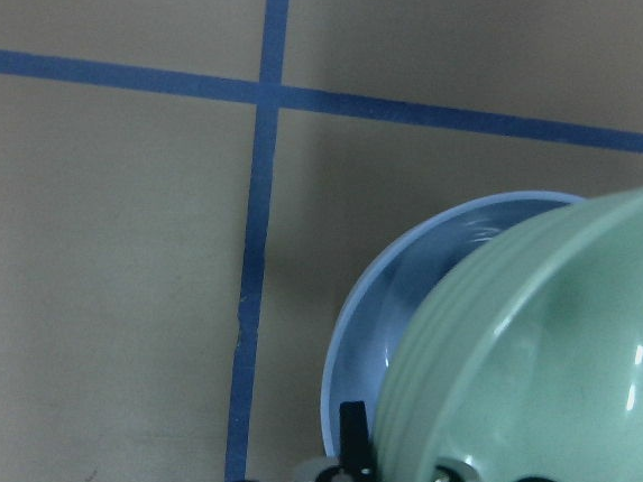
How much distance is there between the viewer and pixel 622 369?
164 mm

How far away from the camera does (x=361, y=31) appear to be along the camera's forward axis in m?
0.24

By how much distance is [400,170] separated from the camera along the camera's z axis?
246mm

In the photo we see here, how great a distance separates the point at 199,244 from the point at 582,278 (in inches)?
6.28

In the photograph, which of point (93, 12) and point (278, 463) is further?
point (278, 463)

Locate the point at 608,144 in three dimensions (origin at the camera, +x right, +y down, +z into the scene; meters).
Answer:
(0.144, -0.049, 0.258)

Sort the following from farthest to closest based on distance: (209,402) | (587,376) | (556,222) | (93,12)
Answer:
1. (209,402)
2. (93,12)
3. (587,376)
4. (556,222)

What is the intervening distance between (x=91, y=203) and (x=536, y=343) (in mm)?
190

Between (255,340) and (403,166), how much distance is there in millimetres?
108

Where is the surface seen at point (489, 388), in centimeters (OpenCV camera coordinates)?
(5.3, 4.6, 16.2)

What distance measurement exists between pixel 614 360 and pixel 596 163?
130mm

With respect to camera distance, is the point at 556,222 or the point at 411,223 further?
the point at 411,223

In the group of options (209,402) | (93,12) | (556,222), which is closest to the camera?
(556,222)

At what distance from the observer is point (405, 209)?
0.25 metres

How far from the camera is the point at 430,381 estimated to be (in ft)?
0.37

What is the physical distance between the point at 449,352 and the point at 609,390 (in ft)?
0.29

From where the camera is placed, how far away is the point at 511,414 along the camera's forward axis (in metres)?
0.17

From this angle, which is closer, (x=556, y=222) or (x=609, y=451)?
(x=556, y=222)

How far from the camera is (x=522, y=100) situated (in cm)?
25.0

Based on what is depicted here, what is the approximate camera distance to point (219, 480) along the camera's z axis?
254mm

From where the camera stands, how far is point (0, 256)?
23.1 centimetres

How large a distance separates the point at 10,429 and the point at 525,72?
0.29 meters

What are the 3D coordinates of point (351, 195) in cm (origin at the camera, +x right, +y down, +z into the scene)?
(1.4, -2.1, 24.5)
